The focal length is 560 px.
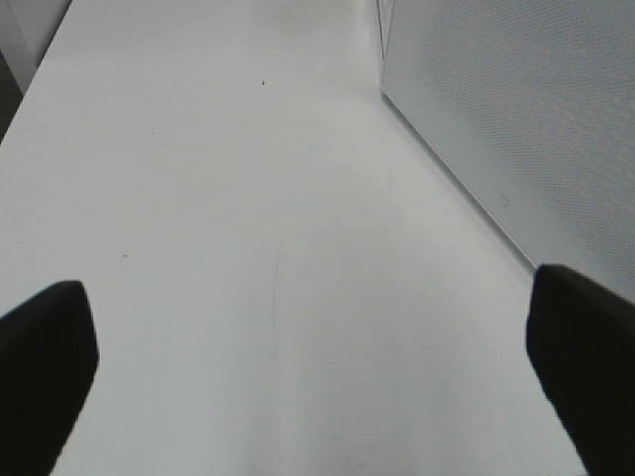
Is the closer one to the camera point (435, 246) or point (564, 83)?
point (564, 83)

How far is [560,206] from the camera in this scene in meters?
0.38

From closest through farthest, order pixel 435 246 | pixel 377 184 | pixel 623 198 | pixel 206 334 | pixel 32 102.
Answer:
pixel 623 198 → pixel 206 334 → pixel 435 246 → pixel 377 184 → pixel 32 102

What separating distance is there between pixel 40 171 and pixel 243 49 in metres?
0.24

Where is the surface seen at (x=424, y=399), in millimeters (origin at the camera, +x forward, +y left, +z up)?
(375, -70, -105)

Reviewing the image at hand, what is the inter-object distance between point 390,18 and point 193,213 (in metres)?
0.24

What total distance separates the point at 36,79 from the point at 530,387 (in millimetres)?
525

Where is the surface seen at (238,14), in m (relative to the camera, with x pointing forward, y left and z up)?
(0.637, 0.091, 0.259)

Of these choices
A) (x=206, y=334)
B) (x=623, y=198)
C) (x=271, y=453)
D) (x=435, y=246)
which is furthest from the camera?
(x=435, y=246)

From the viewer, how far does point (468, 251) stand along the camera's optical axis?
1.465ft

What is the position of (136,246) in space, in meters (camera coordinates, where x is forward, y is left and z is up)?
(0.440, 0.142, -0.007)

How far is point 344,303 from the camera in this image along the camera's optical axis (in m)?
0.41

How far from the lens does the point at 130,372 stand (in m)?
0.38

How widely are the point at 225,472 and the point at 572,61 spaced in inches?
12.46

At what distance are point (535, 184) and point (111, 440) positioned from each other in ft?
1.06

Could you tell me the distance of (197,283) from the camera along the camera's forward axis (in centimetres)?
42.2

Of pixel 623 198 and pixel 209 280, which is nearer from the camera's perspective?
pixel 623 198

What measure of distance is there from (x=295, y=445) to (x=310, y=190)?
0.21m

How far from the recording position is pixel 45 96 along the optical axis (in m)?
0.54

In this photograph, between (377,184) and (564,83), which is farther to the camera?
(377,184)

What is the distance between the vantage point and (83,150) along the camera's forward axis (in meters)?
0.50

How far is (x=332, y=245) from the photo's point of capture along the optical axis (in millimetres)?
446

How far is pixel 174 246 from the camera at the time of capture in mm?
441
